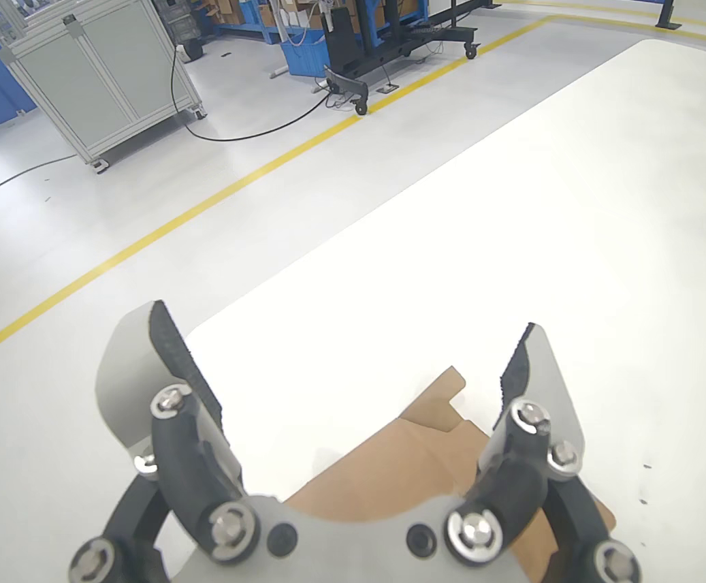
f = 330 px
Query: Which is farther out, pixel 440,240 or the carton at pixel 410,450?
Result: pixel 440,240
Query: Camera-to-pixel 84,373 range?
Result: approx. 112.7 cm
Query: camera distance: pixel 444,461 less than pixel 88,285? (Y/N)
Result: Y
